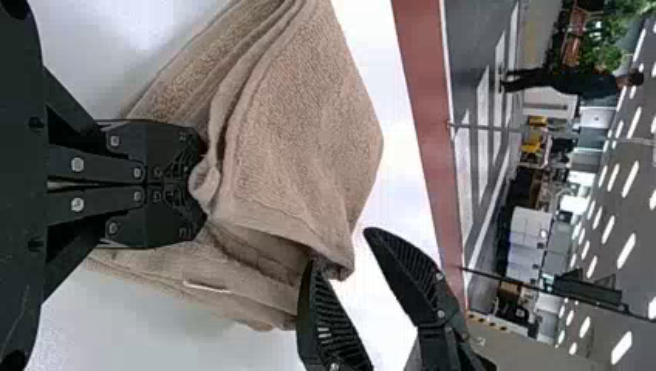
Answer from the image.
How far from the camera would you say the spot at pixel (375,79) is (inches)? Around 14.9 in
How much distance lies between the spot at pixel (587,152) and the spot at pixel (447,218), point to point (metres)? Around 8.899 m
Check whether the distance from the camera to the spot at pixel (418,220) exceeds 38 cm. Yes
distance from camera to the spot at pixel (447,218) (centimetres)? Around 410.1 cm
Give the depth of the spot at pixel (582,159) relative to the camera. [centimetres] Around 1010.0 cm
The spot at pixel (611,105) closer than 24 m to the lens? Yes
